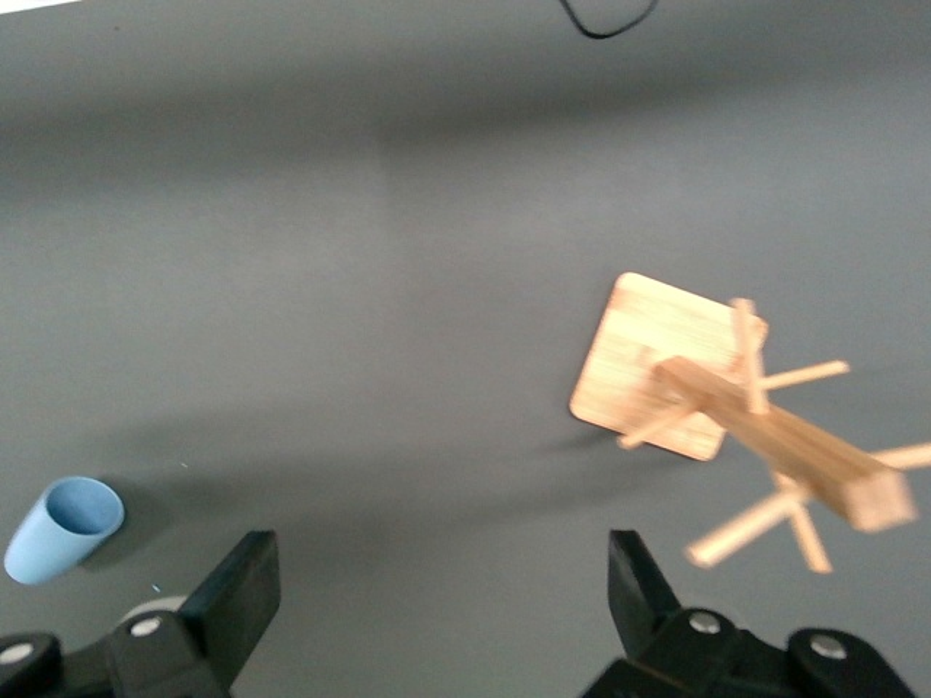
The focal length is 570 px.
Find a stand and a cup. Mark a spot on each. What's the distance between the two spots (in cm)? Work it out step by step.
Stand: pixel (728, 415), depth ≈ 40.0 cm
Cup: pixel (63, 531), depth ≈ 56.1 cm
Gap in the image plane ≈ 60.9 cm
Depth gap = 56.1 - 40.0 = 16.1 cm
Straight-line distance = sqrt(gap in the image plane^2 + depth gap^2) = sqrt(60.9^2 + 16.1^2) = 63.0 cm
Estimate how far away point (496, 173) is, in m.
0.571
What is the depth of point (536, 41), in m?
0.553
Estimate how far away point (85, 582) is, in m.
0.655
